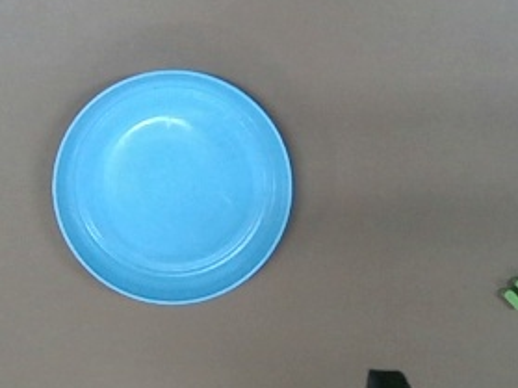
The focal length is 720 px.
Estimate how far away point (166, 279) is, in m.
0.625
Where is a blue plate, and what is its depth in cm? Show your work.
Pixel: (175, 169)
Edges: (54, 187), (292, 187)
Apparent size = 292 - 54 = 238 px
True size ≈ 19.9 cm
Distance = focal length * true size / apparent size = 720 * 19.9 / 238 = 60.2 cm
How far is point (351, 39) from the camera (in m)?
0.610
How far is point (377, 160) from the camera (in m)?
0.625
